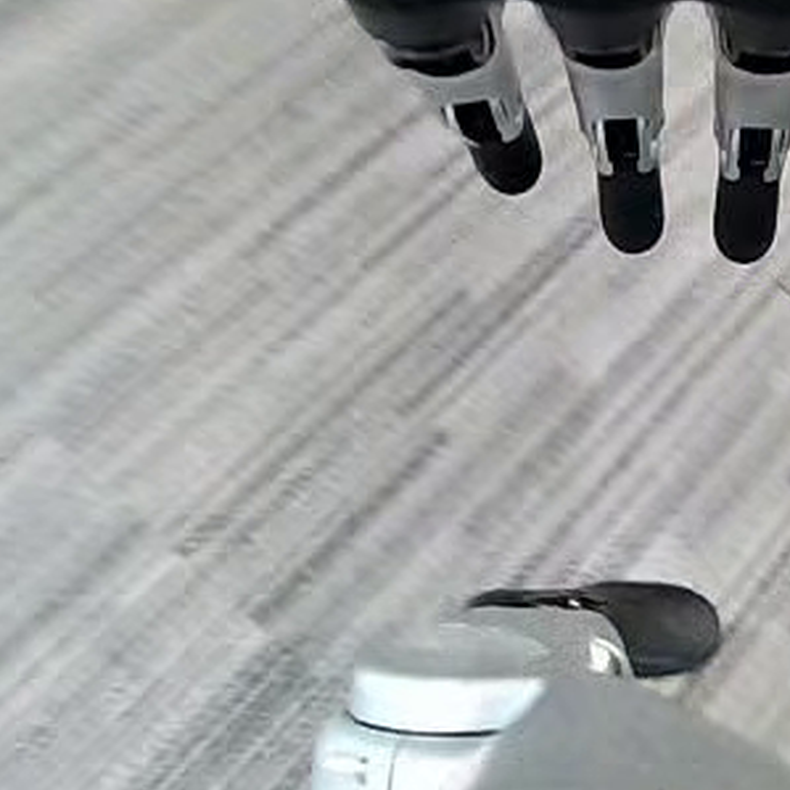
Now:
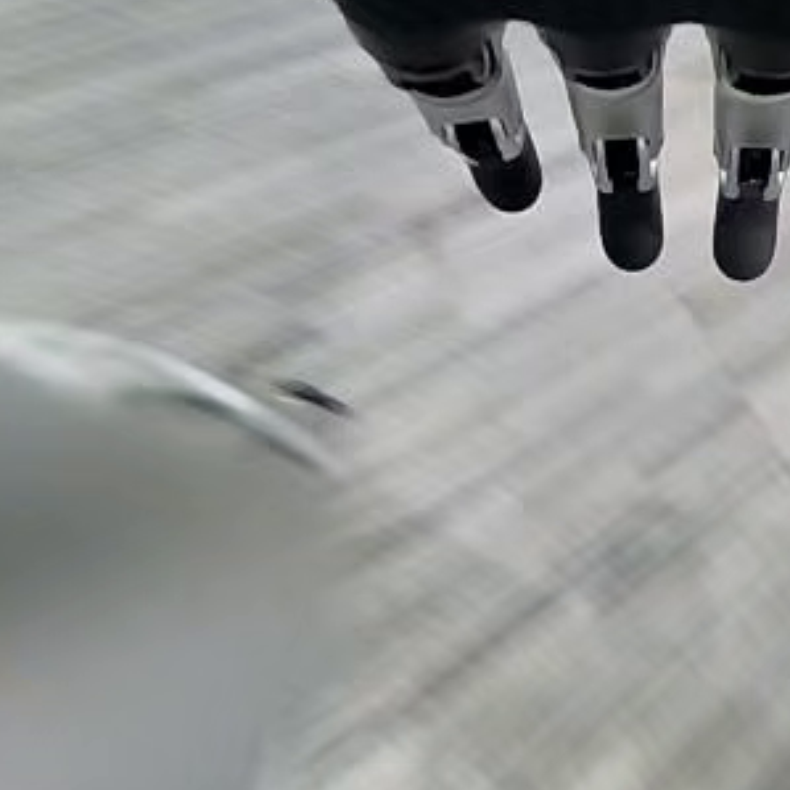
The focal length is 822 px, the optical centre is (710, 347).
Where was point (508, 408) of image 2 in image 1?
[639, 450]
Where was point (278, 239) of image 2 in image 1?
[382, 355]
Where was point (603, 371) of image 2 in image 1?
[721, 386]
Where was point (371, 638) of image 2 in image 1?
hidden
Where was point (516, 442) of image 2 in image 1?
[656, 482]
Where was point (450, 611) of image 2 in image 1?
hidden
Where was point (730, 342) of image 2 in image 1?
out of view
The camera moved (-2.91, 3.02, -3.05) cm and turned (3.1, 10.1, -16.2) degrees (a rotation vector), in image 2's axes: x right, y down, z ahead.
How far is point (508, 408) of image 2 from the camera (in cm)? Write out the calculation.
Same point in image 1: (639, 450)
Lens distortion: small
With the camera's turn undone = (639, 450) rotated by (-3.1, -10.1, 16.2) degrees = (456, 453)
Parallax in x = 456 - 508 = -52 px
Pixels from centre = 456 - 710 = -254 px
Depth = (focal length * move right - pixels from centre * move ahead) / parallax = (822 * (-2.91) - (-254) * (-3.05)) / (-52) = (-2392.02 - 774.7) / (-52) = -3166.72 / (-52) = 60.9 cm
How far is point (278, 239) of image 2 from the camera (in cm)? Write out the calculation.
Same point in image 1: (382, 355)
Lens distortion: small
With the camera's turn undone = (382, 355) rotated by (-3.1, -10.1, 16.2) degrees = (207, 280)
Parallax in x = 207 - 278 = -71 px
Pixels from centre = 207 - 710 = -503 px
Depth = (focal length * move right - pixels from centre * move ahead) / parallax = (822 * (-2.91) - (-503) * (-3.05)) / (-71) = (-2392.02 - 1534.15) / (-71) = -3926.17 / (-71) = 55.3 cm
